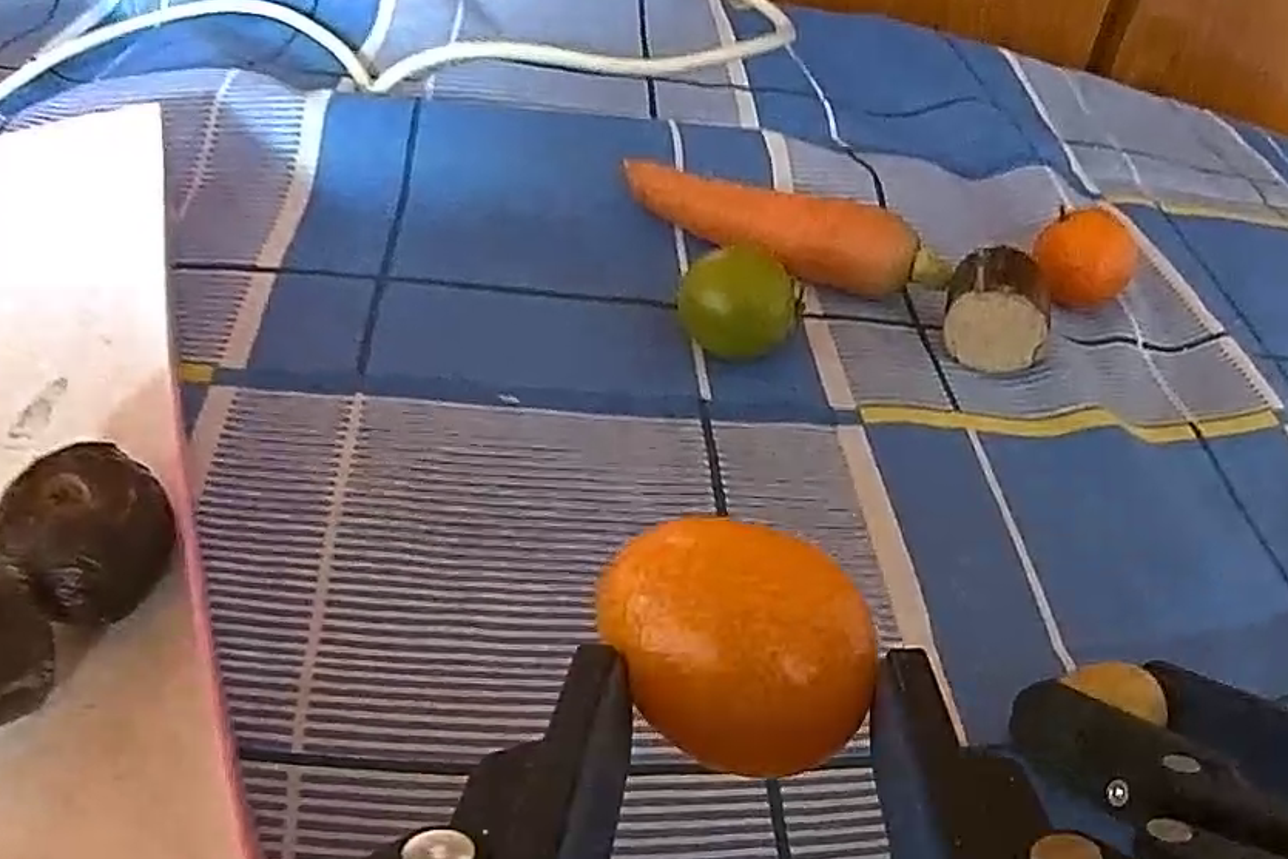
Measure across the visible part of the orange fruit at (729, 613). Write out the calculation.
Physical size ≈ 3.7 cm
Edge pixels: (679, 519), (810, 767)
Size in the image = √((810 − 679)² + (767 − 519)²) = 280 px
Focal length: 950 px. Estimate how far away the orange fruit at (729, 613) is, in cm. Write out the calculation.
Distance = focal length × physical size / size in the image = 950 × 3.7 / 280 = 12.6 cm
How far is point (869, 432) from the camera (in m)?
0.269
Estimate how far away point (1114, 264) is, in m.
0.325
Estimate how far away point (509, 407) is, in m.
0.246
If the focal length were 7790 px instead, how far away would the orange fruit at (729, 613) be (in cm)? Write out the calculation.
Distance = focal length × physical size / size in the image = 7790 × 3.7 / 280 = 102.9 cm
